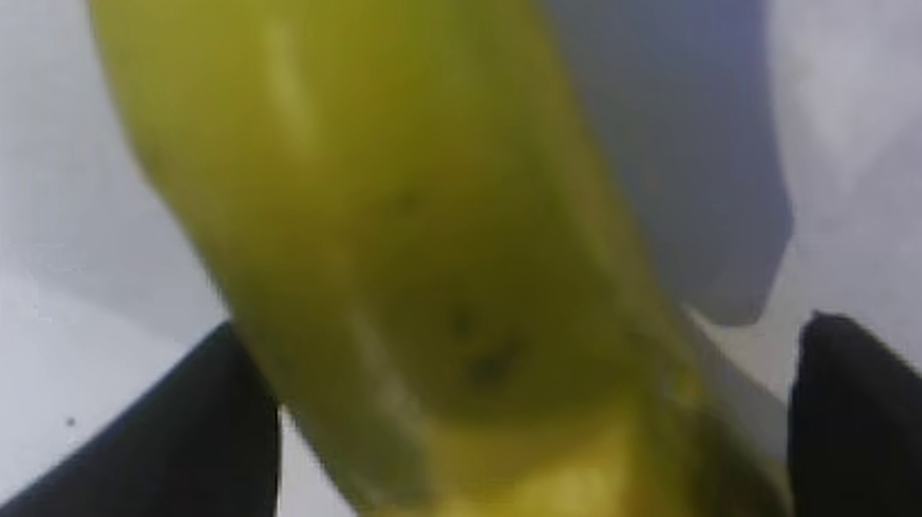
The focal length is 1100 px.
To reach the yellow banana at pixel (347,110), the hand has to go left.
